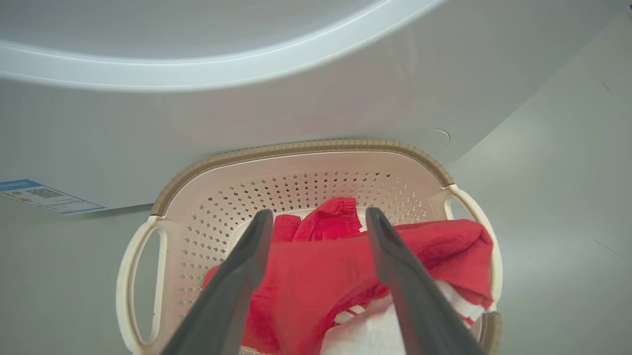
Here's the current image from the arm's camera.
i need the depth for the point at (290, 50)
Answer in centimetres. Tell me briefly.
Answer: From the viewpoint of this photo, the point at (290, 50) is 15.5 centimetres away.
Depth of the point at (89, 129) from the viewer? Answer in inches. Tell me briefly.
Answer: From the lens, the point at (89, 129) is about 7.0 inches away.
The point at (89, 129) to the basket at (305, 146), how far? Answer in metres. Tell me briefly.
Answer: The estimated distance from the basket at (305, 146) to the point at (89, 129) is 0.170 metres.
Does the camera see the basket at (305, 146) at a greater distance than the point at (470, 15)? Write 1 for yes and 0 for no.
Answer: 1
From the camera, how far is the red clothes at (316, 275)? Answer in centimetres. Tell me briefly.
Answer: The red clothes at (316, 275) lies at roughly 19.7 centimetres from the camera.
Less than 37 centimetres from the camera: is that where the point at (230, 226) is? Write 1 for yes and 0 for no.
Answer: 1
